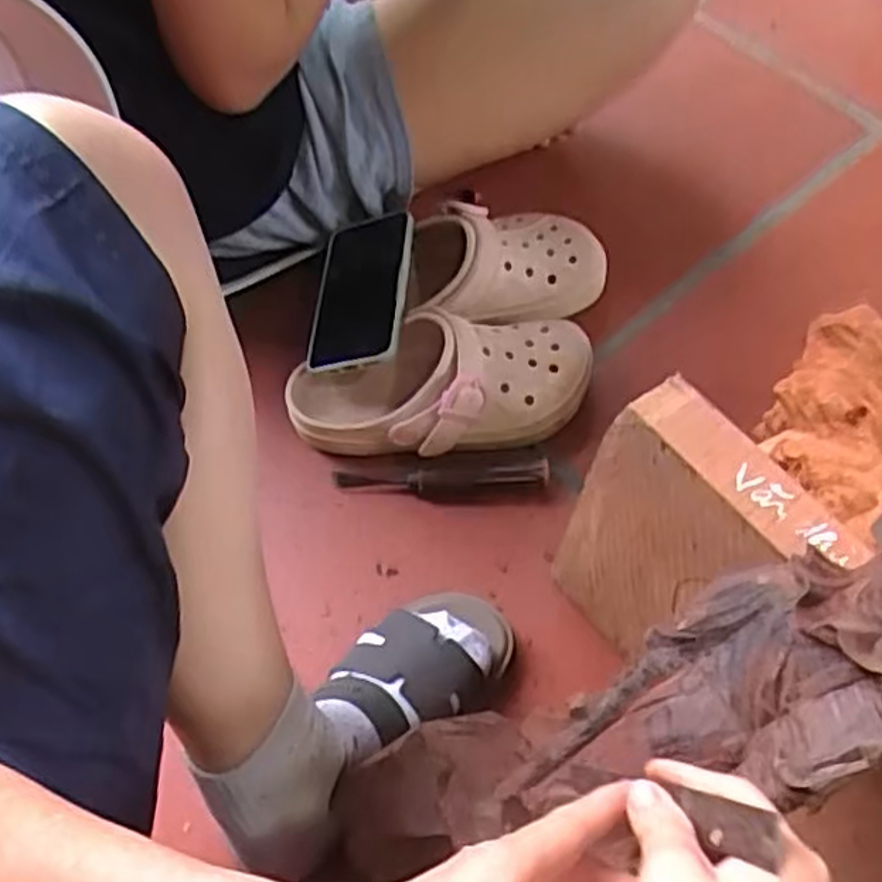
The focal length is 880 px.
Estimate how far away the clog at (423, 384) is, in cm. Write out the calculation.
Edges: (286, 382), (588, 382)
Actual size ≈ 23.9 cm
Apparent size = 588 - 286 = 302 px
Depth = focal length * actual size / apparent size = 880 * 23.9 / 302 = 69.6 cm
